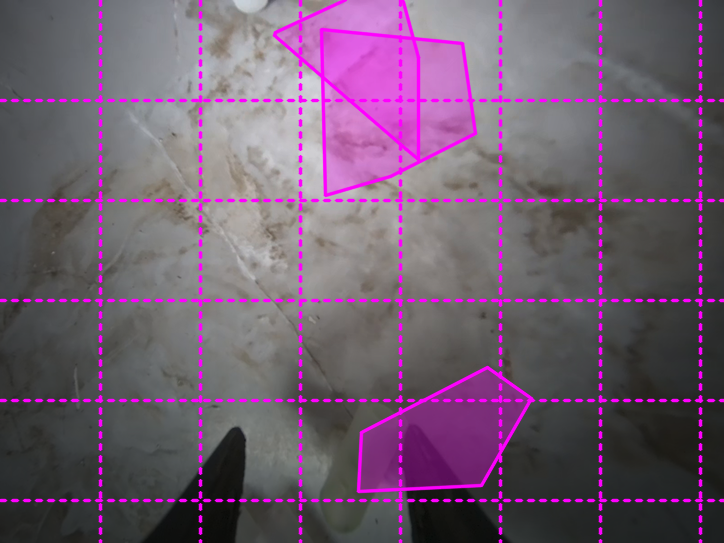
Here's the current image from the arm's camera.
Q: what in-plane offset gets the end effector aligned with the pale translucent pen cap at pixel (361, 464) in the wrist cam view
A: Right by 1.3cm, then down by 1.2cm
